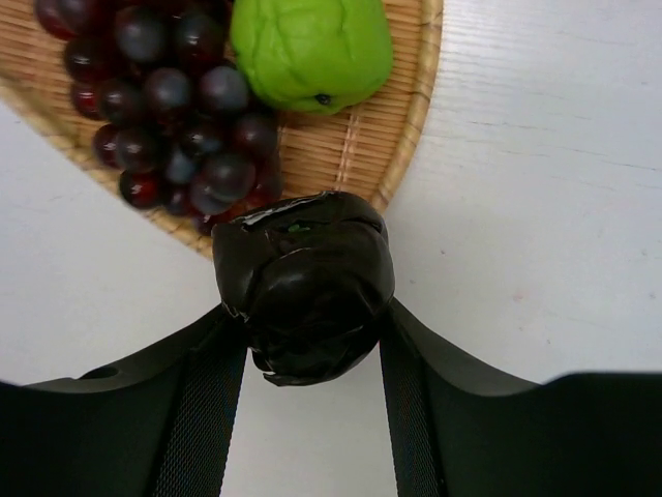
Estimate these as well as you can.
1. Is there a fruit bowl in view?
Yes
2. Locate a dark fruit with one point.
<305, 281>
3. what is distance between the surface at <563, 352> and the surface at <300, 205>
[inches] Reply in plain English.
distance from the surface at <563, 352> to the surface at <300, 205> is roughly 8.3 inches
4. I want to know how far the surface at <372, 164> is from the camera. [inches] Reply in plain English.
Along the camera's viewing axis, the surface at <372, 164> is 8.0 inches out.
